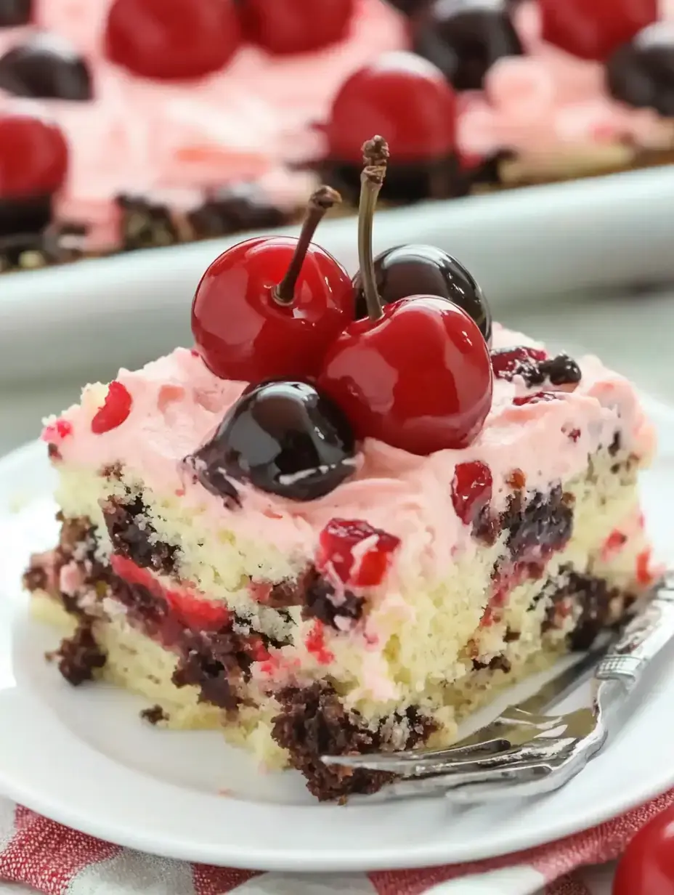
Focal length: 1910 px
The image puts the chocolate chunk near (337, 736) at a depth of 28 centimetres.
A string stretched from the dark black cherry near (278, 444) to the red maraschino cherry near (407, 357) would measure 2 centimetres.
Looking through the camera, the slice of cake near (339, 508) is about 27 centimetres away.
Relative to the camera, the dark black cherry near (278, 444) sits at a depth of 27 centimetres.
The z-distance from the camera to the chocolate crumb near (79, 655) is 30 centimetres.
The z-distance from the camera to the red maraschino cherry near (407, 357) is 27 centimetres.
In the real scene, the chocolate crumb near (79, 655) and the slice of cake near (339, 508) are separated by 5 centimetres, point to point.
